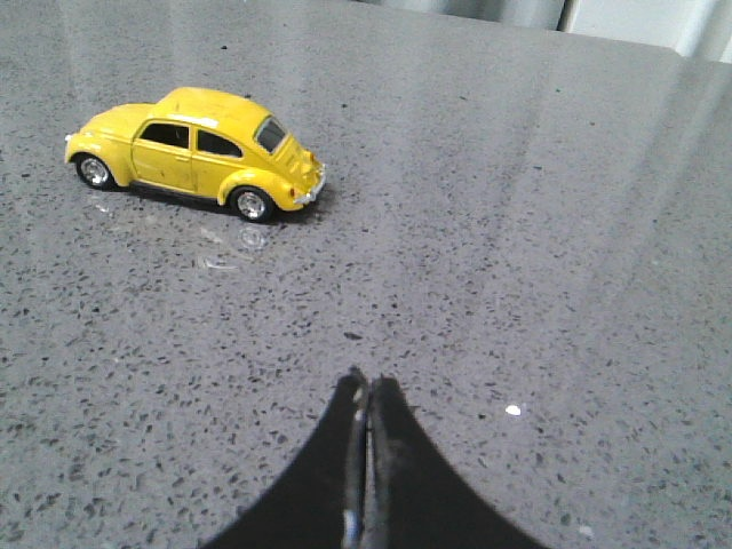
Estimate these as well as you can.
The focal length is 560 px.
<question>The spot at pixel column 562, row 436 is how far from the spot at pixel column 144, row 415? I need it in centimeters. Return JSON.</question>
<answer>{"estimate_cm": 12}</answer>
<question>What depth would a depth sensor at the camera report for the beetle at pixel column 196, row 151? I need it in centimeters. Return JSON.</question>
<answer>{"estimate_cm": 23}</answer>
